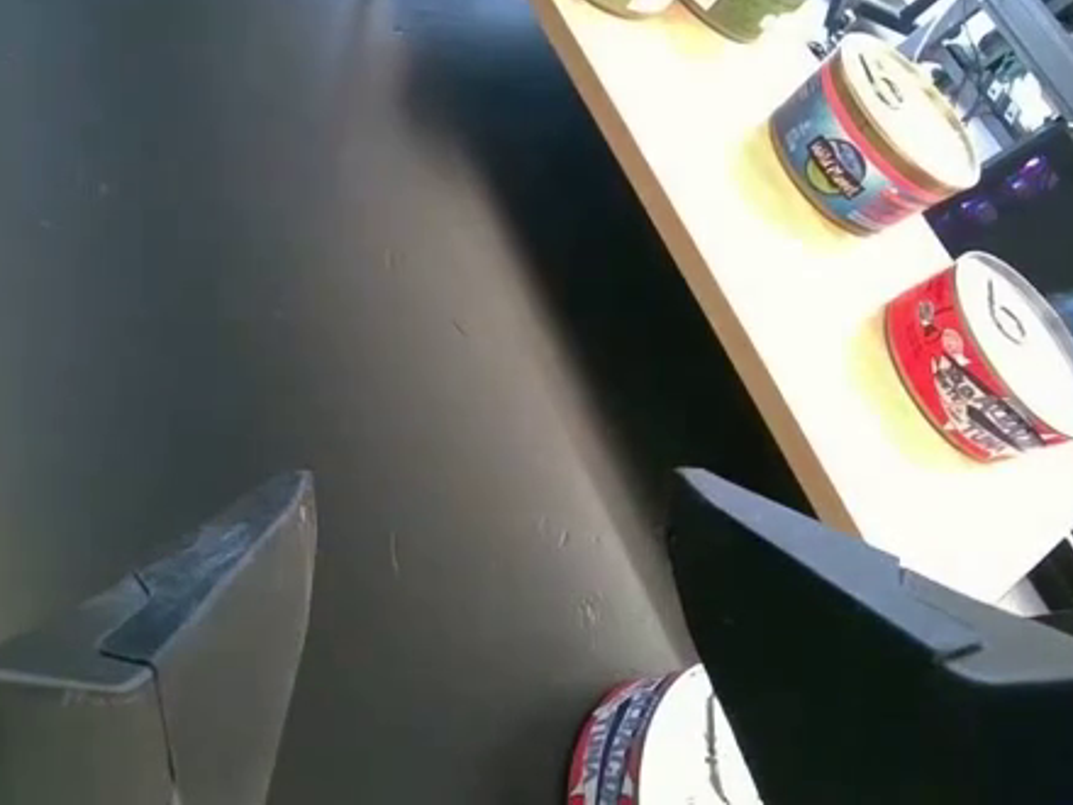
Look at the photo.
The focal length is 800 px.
the gold-lidded tin located at x=869, y=135 range from camera = 32.9 centimetres.
object width the gold-lidded tin located at x=869, y=135 = 7.7 centimetres.
camera-to-red-labelled tin located at x=988, y=362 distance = 30.0 centimetres.
